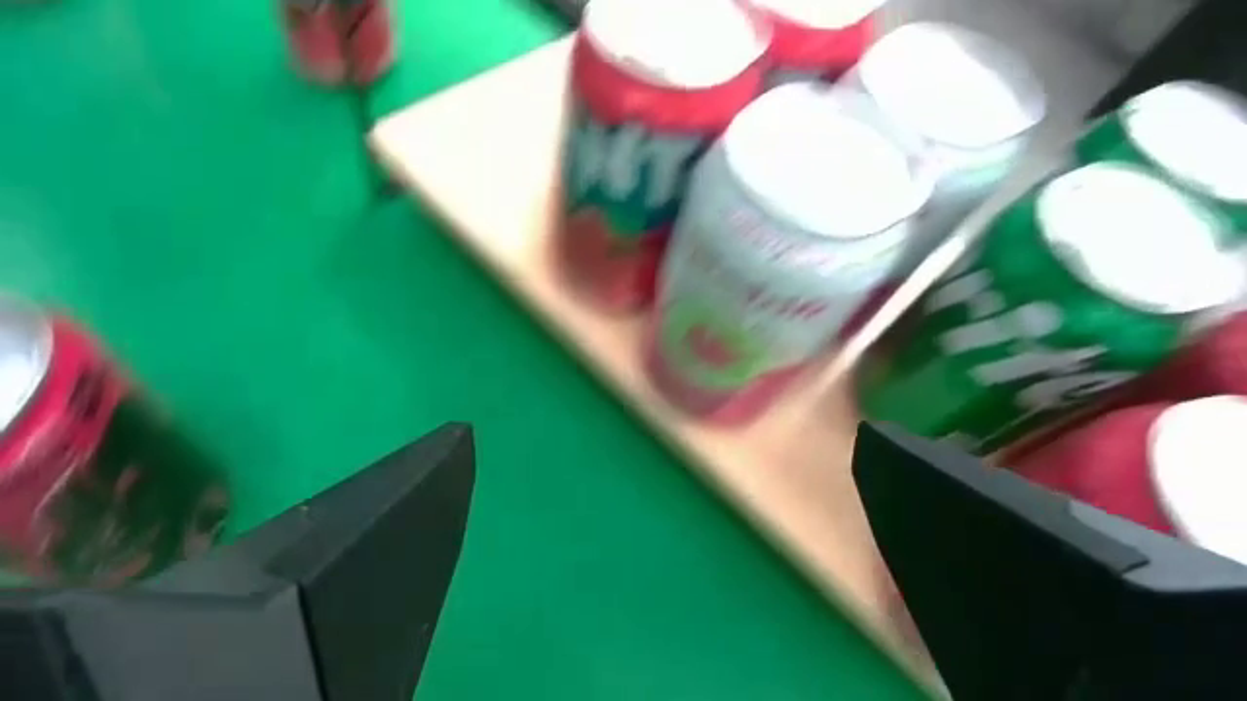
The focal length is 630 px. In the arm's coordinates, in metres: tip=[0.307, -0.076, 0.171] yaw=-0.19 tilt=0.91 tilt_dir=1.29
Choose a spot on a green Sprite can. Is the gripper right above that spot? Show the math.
Green Sprite can: at (1175, 133)
Where the gripper would land: (597, 615)
Gap right in the image: about 0.181 m
Gap up in the image: about 0.130 m
Image right, in the arm's axes = (cos(yaw), sin(yaw)) = (cos(-0.19), sin(-0.19)) = (0.982, -0.189)
Image up, in the arm's axes = (-sin(yaw), cos(yaw)) = (0.189, 0.982)
Move = gap right * image right + gap up * image up = 0.181 * (0.982, -0.189) + 0.130 * (0.189, 0.982) = (0.202, 0.093) m
New position = tip + move = (0.307, -0.076) + (0.202, 0.093) = (0.509, 0.017) m
Length of the move = sqrt(0.202^2 + 0.093^2) = 0.222 m
Lined up (within 0.02 m)? 0.222 >= 0.02, so no
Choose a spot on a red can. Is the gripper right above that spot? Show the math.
Red can: at (340, 30)
Where the gripper would land: (597, 615)
Gap right in the image: about -0.155 m
Gap up in the image: about 0.294 m
Image right, in the arm's axes = (cos(yaw), sin(yaw)) = (cos(-0.19), sin(-0.19)) = (0.982, -0.189)
Image up, in the arm's axes = (-sin(yaw), cos(yaw)) = (0.189, 0.982)
Move = gap right * image right + gap up * image up = -0.155 * (0.982, -0.189) + 0.294 * (0.189, 0.982) = (-0.097, 0.318) m
New position = tip + move = (0.307, -0.076) + (-0.097, 0.318) = (0.210, 0.242) m
Length of the move = sqrt((-0.097)^2 + 0.318^2) = 0.332 m
Lined up (within 0.02 m)? 0.332 >= 0.02, so no
